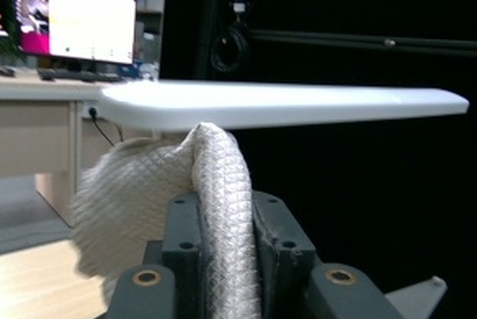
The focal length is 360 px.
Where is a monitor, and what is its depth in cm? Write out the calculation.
Location: (69, 28)
Edges: (18, 31), (133, 31)
Size in the image = 133 - 18 = 115 px
True size ≈ 58.4 cm
Depth = focal length * true size / size in the image = 360 * 58.4 / 115 = 182.8 cm
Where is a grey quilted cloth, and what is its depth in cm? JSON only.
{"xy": [196, 154], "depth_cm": 11.8}
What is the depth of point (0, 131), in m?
1.50
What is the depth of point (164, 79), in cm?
156.8
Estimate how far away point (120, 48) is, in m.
1.99
